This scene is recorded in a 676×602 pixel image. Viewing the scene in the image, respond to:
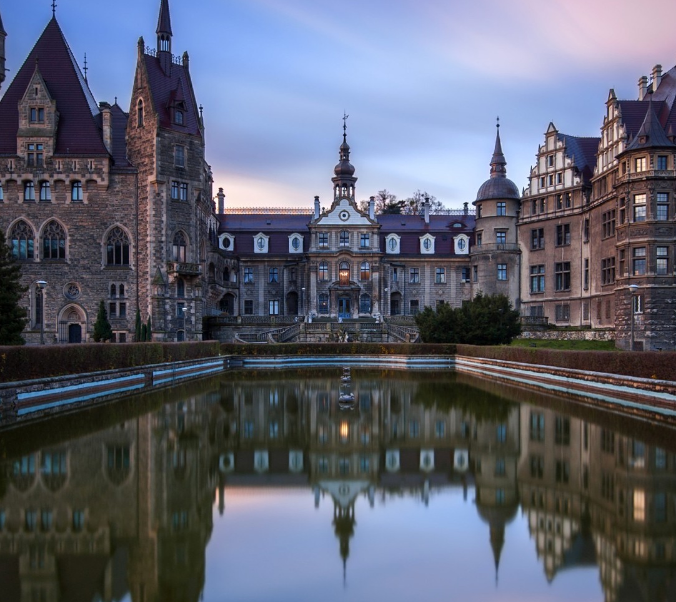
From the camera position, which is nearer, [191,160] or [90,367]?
[90,367]

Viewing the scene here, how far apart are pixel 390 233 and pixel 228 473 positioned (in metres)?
58.5

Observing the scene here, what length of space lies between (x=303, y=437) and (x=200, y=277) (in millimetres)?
37698

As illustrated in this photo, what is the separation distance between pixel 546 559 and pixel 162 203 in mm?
46250

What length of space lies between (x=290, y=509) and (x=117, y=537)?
231 centimetres

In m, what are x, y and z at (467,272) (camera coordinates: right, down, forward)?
(12.87, -2.84, 67.52)

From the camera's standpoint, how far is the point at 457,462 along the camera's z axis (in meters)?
12.0

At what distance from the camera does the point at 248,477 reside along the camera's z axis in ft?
36.1

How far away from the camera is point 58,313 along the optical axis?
5046 cm

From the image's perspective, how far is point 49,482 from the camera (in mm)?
10403

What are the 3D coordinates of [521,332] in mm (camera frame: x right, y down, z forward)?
(12541, 2181, 45888)

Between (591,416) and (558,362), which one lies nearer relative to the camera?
(591,416)

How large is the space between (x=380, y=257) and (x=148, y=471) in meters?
55.3

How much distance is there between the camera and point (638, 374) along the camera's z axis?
69.0 feet

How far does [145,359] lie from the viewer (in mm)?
29881

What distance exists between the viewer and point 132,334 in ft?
164

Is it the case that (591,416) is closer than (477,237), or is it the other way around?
(591,416)

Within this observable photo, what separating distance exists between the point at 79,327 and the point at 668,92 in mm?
42292

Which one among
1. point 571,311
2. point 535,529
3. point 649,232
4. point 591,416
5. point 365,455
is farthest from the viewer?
point 571,311

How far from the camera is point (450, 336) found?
44.3 metres

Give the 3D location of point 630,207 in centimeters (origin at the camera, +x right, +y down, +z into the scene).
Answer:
(1636, -524, 3733)

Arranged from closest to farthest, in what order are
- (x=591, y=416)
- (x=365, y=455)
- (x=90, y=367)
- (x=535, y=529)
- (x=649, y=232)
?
(x=535, y=529), (x=365, y=455), (x=591, y=416), (x=90, y=367), (x=649, y=232)

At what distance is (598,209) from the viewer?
139 feet
